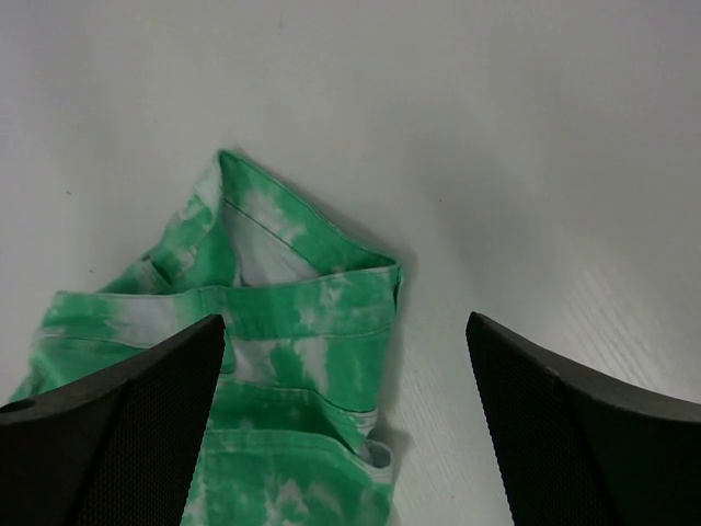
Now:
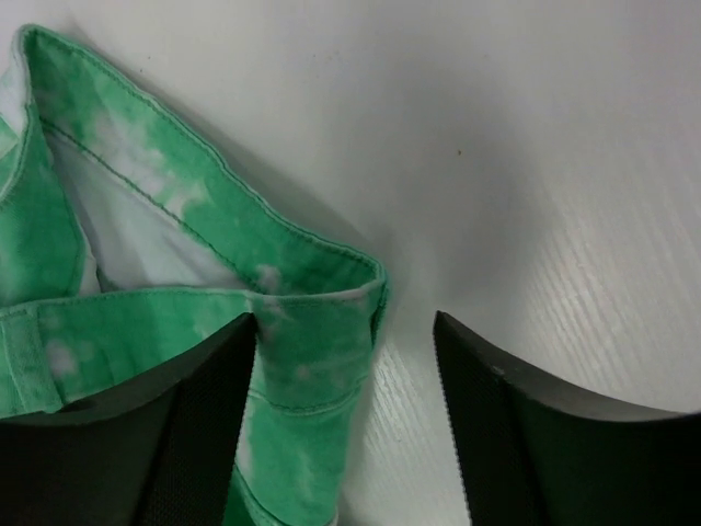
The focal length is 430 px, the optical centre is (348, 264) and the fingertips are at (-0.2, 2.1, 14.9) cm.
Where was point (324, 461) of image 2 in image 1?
[369, 366]
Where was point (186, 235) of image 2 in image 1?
[293, 253]
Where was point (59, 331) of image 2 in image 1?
[225, 303]
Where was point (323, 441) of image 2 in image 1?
[368, 354]
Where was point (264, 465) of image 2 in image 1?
[334, 377]
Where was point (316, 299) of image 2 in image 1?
[363, 272]
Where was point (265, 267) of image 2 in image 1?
[337, 267]
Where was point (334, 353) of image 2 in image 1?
[372, 303]
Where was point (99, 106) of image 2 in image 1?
[249, 187]
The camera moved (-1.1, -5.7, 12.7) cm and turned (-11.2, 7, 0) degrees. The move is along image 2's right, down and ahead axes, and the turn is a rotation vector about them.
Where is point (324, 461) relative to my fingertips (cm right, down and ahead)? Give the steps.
Match in image 1: (369, 366)
Lens distortion: small
Without the rotation = (369, 366) rotated by (11.2, -7, 0) degrees = (316, 280)
Disparity in y = 280 - 461 = -181 px
Pixels from centre = 280 - 264 = 16 px
Depth = (focal length × move down - pixels from centre × move ahead) / disparity = (430 × (-5.7) - 16 × 12.7) / (-181) = (-2451 - 203.2) / (-181) = -2654.2 / (-181) = 14.7 cm
Right of the camera = (x - centre x) × depth / focal length = (324 - 348) × 14.7 / 430 = -0.8 cm
Down from the camera = (y - centre y) × depth / focal length = (461 - 264) × 14.7 / 430 = 6.7 cm
Offset = (right, down, depth) - fingertips = (-0.8, 6.7, 14.7) - (-0.2, 2.1, 14.9) = (-0.6, 4.6, -0.2) cm
Between the fingers? no
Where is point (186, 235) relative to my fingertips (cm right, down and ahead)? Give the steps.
Match in image 1: (293, 253)
Lens distortion: small
Without the rotation = (293, 253) rotated by (11.2, -7, 0) degrees = (236, 166)
Disparity in y = 166 - 235 = -69 px
Pixels from centre = 166 - 264 = -98 px
Depth = (focal length × move down - pixels from centre × move ahead) / disparity = (430 × (-5.7) - (-98) × 12.7) / (-69) = (-2451 - (-1244.6)) / (-69) = -1206.4 / (-69) = 17.5 cm
Right of the camera = (x - centre x) × depth / focal length = (186 - 348) × 17.5 / 430 = -6.6 cm
Down from the camera = (y - centre y) × depth / focal length = (235 - 264) × 17.5 / 430 = -1.2 cm
Offset = (right, down, depth) - fingertips = (-6.6, -1.2, 17.5) - (-0.2, 2.1, 14.9) = (-6.4, -3.3, 2.6) cm
Between the fingers? no
